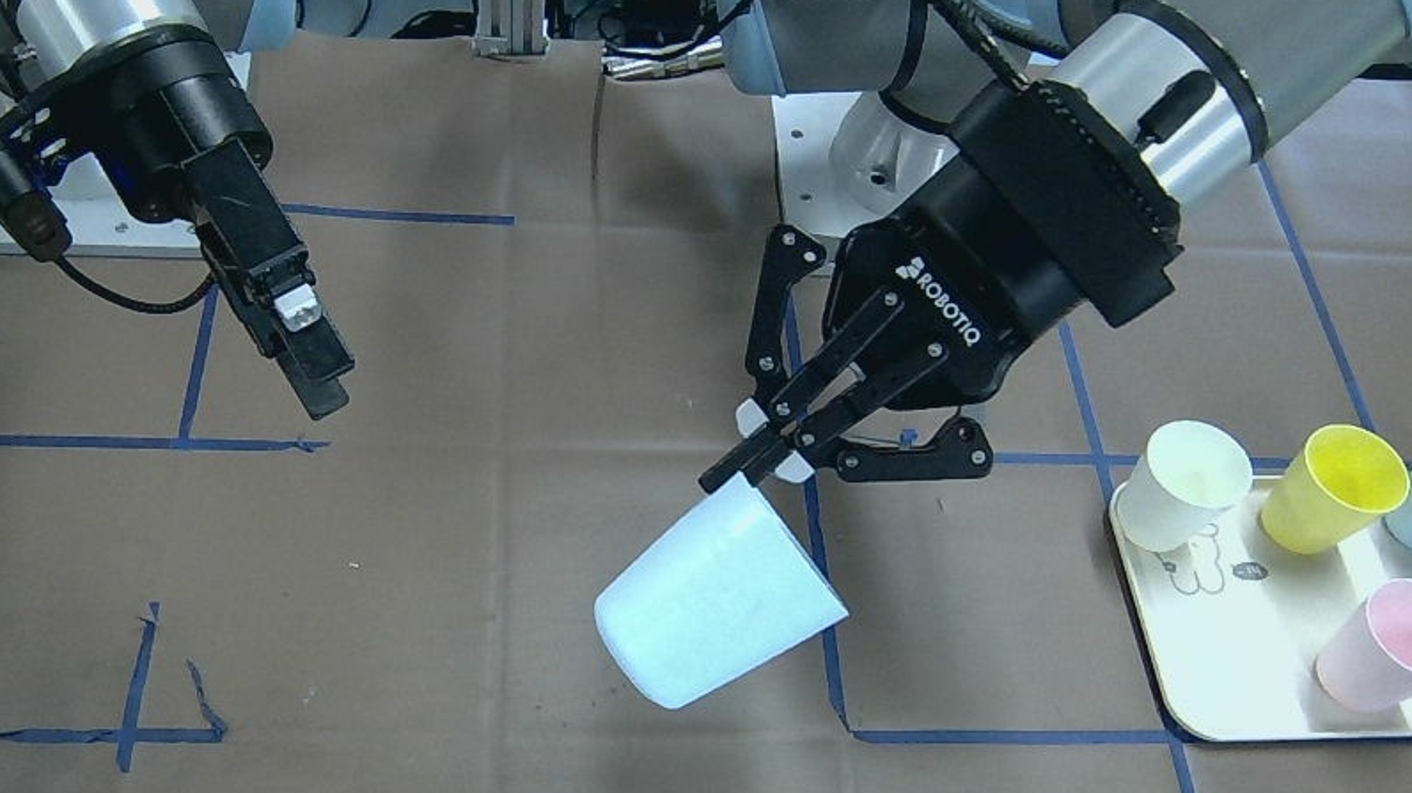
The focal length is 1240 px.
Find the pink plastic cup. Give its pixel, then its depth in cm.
(1407, 635), 87.8 cm
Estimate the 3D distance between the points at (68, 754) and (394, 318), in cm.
42.8
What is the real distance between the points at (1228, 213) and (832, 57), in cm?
45.3
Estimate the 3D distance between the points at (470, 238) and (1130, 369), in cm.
57.4
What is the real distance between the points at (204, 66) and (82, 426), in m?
0.477
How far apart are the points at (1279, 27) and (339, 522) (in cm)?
68.4
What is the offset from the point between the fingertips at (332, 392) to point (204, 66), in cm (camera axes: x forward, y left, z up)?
-3.6, 5.0, 14.2
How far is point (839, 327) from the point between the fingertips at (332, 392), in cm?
24.9
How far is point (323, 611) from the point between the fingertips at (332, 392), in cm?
33.7
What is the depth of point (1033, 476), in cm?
98.6
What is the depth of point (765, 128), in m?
1.148
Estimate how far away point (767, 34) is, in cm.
92.9
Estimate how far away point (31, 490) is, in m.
0.936
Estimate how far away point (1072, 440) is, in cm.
100.1
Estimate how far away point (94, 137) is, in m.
0.562
